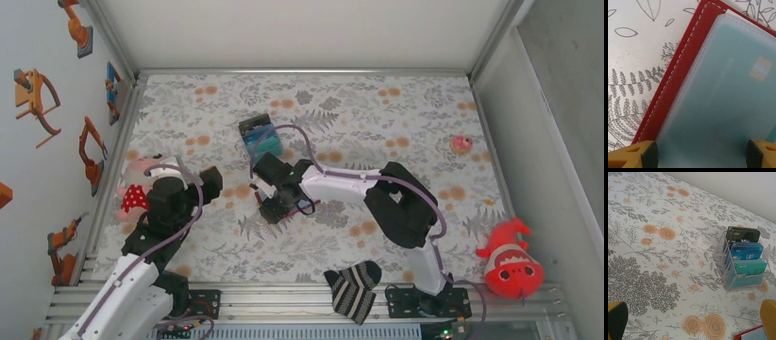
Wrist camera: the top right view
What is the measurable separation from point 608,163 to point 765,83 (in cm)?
8.2

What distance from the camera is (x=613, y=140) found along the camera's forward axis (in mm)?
107

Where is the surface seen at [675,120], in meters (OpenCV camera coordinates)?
(-0.009, 0.020, 0.100)

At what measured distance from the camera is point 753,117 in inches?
3.70

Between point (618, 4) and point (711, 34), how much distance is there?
0.174ft

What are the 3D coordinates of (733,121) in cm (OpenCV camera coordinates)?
(2.3, 2.0, 9.5)

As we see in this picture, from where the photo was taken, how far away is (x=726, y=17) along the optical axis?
0.298 feet

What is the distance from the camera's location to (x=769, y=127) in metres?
0.09

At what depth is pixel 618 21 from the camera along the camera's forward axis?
0.10 m

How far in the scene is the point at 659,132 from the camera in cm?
10.2

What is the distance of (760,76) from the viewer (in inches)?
3.61

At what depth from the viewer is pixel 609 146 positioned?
0.11 metres

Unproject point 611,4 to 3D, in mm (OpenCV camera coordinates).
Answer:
(-43, -43, 97)

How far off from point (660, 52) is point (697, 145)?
55mm

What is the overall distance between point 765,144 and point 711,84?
0.130 feet

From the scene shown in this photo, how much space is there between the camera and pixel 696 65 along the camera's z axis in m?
0.10

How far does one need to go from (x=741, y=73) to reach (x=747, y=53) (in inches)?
0.44

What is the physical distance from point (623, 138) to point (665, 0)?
0.268 feet
